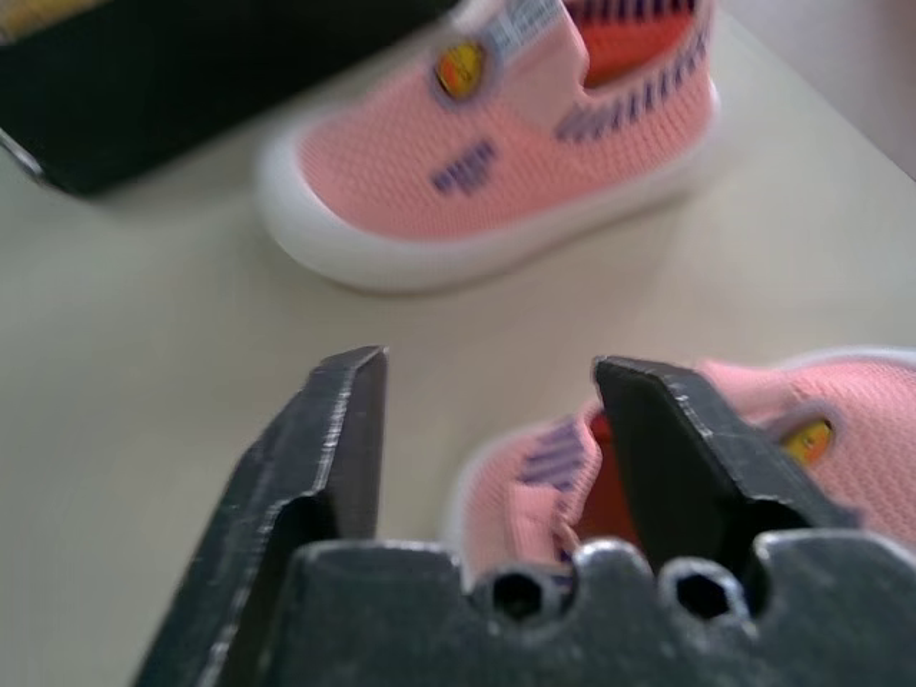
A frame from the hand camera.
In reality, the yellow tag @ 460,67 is 1.5 cm wide.
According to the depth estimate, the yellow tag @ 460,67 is 17.6 cm from the camera.
